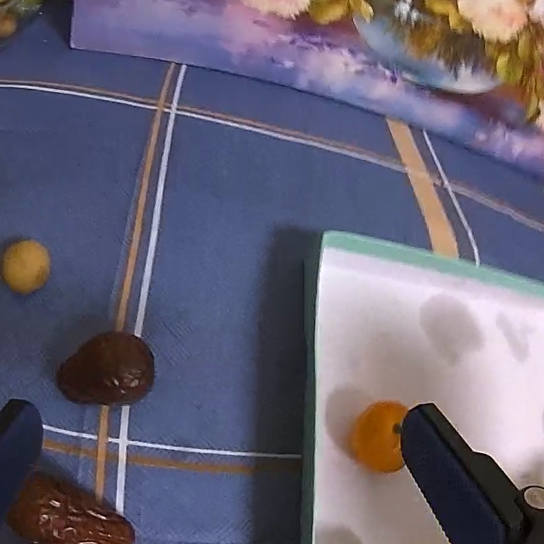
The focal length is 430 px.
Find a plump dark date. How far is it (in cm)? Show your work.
Position in the image: (106, 378)
Edge pixels: (105, 332), (105, 405)
Apparent size = 405 - 332 = 73 px
Actual size ≈ 3.2 cm
Distance = focal length · actual size / apparent size = 430 · 3.2 / 73 = 18.8 cm
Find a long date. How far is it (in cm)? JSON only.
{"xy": [70, 517], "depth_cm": 14.2}
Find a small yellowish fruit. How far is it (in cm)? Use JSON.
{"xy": [25, 265], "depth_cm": 19.6}
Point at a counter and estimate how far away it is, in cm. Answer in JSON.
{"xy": [225, 175], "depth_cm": 27.3}
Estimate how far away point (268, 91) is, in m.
0.337
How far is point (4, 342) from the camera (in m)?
0.193
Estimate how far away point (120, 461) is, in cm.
18.0
